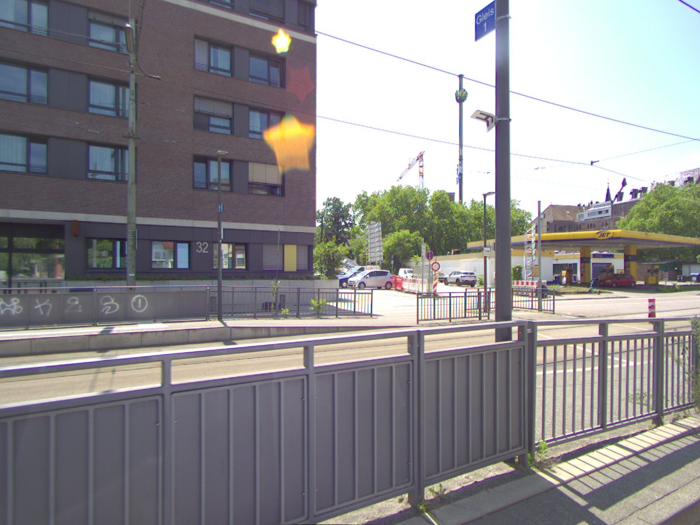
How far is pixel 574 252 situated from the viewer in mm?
71120

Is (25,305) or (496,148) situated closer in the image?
(496,148)

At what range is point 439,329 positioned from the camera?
38.9 ft

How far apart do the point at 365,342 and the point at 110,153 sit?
54.7ft

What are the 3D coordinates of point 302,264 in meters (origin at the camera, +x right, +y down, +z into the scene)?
(-2.71, 0.11, 24.48)

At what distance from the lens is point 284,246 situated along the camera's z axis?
23.8m

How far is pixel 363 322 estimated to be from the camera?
12.3 m

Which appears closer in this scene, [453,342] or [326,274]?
[453,342]

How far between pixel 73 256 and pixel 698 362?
21243mm

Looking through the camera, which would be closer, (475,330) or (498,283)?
(498,283)

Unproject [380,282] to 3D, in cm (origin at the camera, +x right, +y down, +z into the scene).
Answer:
(257, 162, 3658)

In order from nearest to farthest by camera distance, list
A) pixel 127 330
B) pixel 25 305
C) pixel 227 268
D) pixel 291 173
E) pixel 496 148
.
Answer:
pixel 496 148 < pixel 127 330 < pixel 25 305 < pixel 227 268 < pixel 291 173

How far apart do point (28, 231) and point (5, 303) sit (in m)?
11.9

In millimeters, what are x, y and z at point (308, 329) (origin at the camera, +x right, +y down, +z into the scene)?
(-1114, 1699, 11368)

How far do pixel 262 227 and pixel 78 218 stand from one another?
8645mm

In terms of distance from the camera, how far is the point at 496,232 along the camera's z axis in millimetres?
3076

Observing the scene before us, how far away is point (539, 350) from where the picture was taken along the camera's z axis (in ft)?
28.8

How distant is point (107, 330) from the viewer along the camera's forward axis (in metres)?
8.93

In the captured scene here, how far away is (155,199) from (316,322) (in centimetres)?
1292

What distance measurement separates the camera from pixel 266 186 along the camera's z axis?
77.4 ft

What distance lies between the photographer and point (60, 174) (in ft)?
59.8

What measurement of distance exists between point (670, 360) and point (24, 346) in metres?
10.3

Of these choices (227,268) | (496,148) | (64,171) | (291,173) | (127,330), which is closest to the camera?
(496,148)
